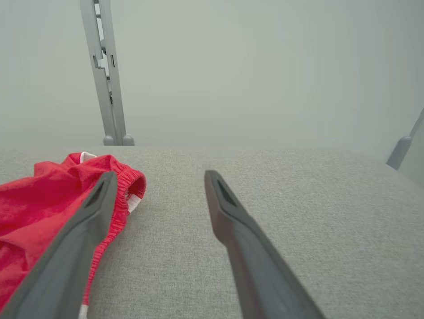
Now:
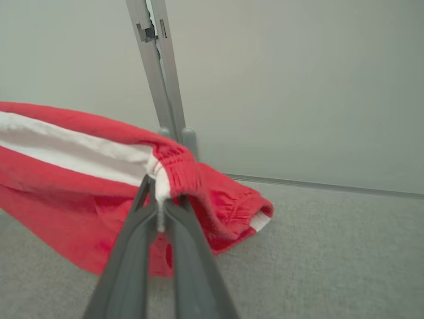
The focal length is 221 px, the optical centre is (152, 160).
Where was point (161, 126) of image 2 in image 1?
[106, 134]
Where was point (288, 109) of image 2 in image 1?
[194, 120]
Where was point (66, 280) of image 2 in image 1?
hidden
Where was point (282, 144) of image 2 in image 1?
[192, 146]
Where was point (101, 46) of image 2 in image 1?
[62, 68]
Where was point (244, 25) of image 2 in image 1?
[164, 65]
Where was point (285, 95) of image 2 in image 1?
[191, 110]
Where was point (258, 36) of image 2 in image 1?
[173, 72]
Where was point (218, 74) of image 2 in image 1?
[150, 95]
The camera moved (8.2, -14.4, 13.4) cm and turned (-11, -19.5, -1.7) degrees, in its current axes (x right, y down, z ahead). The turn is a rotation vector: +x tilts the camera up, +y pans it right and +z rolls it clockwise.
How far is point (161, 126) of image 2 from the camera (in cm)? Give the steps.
Match in image 1: (106, 134)
Lens distortion: small
With the camera's turn undone = (106, 134) rotated by (11, 19.5, 1.7) degrees = (183, 89)
Disparity in y = 89 - 126 = -37 px
Pixels from centre = 89 - 160 = -71 px
Depth = (focal length * move down - pixels from centre * move ahead) / disparity = (221 * (-14.4) - (-71) * 13.4) / (-37) = (-3182.4 - (-951.4)) / (-37) = -2231 / (-37) = 60.3 cm
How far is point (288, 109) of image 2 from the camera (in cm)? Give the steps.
Match in image 1: (194, 120)
Lens distortion: small
With the camera's turn undone = (194, 120) rotated by (11, 19.5, 1.7) degrees = (289, 67)
Disparity in y = 67 - 109 = -42 px
Pixels from centre = 67 - 160 = -93 px
Depth = (focal length * move down - pixels from centre * move ahead) / disparity = (221 * (-14.4) - (-93) * 13.4) / (-42) = (-3182.4 - (-1246.2)) / (-42) = -1936.2 / (-42) = 46.1 cm
